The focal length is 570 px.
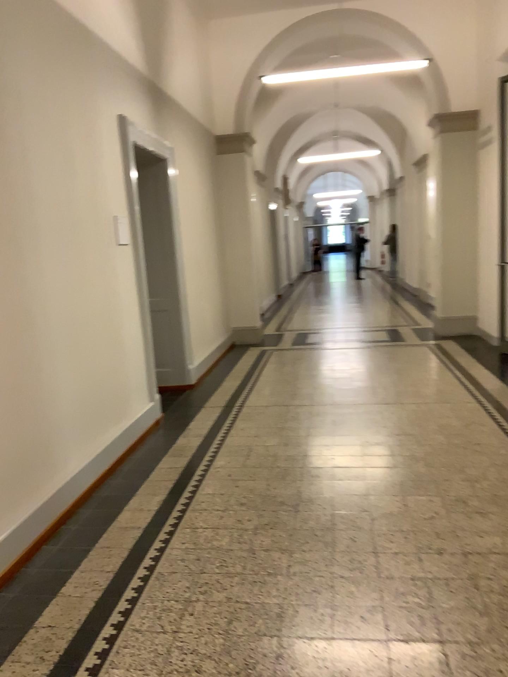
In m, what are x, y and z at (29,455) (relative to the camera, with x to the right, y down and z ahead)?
(-1.16, 0.61, 2.92)

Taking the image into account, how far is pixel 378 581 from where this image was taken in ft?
7.98

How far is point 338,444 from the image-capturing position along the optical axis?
4.06 m

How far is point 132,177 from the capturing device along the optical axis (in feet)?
15.2

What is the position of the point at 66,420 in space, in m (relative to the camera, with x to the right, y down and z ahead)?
(-1.11, 0.49, 3.33)

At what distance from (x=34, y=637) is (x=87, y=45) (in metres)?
3.60

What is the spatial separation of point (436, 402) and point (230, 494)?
234cm

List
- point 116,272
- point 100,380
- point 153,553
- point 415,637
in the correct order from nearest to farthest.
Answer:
point 415,637, point 153,553, point 100,380, point 116,272

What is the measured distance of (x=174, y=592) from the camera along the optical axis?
2.44m

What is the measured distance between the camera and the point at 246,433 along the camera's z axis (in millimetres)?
4398

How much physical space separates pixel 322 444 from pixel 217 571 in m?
1.67

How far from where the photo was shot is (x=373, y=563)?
8.43 feet

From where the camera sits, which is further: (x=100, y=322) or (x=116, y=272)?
(x=116, y=272)

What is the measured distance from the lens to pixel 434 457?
12.2 feet

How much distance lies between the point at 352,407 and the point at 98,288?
2365mm

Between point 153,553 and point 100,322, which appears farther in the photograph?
point 100,322

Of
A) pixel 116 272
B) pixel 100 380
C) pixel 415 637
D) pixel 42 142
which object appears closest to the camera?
pixel 415 637

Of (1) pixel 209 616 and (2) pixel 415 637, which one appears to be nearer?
(2) pixel 415 637

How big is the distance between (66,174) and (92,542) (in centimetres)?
215

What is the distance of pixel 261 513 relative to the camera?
122 inches

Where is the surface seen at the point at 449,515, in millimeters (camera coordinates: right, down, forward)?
(1018, 937, 2963)

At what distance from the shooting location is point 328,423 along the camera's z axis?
4.53 metres

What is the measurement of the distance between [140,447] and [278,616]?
229 cm
